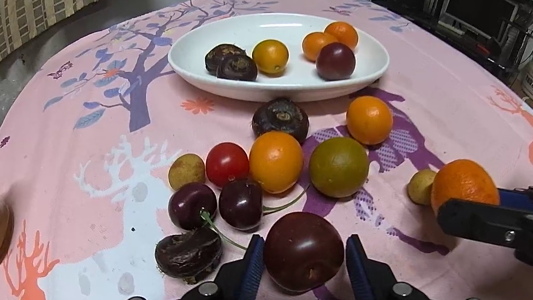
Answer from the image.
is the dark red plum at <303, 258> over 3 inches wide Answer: nope
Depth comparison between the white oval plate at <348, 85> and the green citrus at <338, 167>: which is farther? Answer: That would be the white oval plate.
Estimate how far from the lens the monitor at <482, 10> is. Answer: Around 34.6 inches.
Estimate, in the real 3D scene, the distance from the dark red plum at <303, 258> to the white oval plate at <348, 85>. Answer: I get 5.8 inches.
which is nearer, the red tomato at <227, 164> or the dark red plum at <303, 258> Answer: It looks like the dark red plum is nearer.
